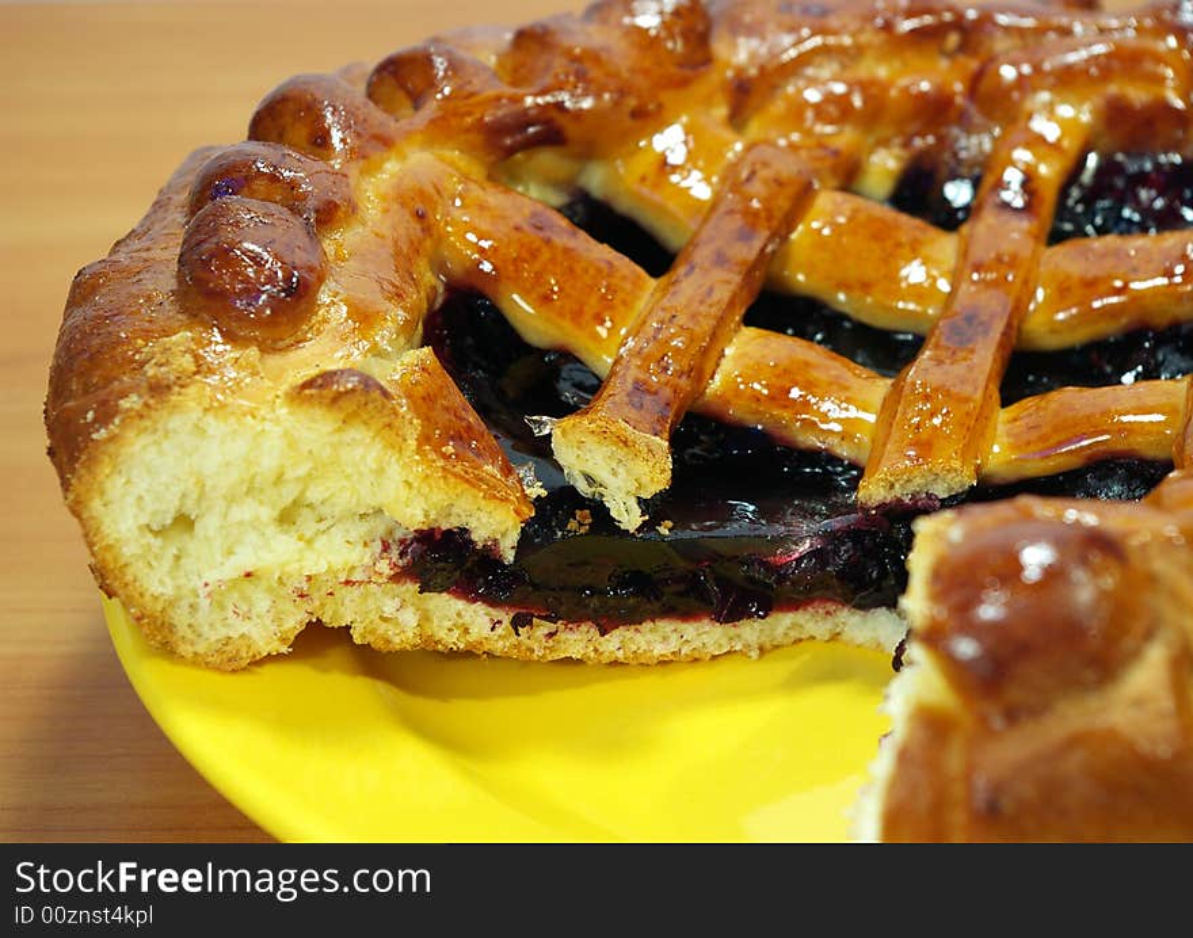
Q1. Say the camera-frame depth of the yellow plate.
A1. 424 mm

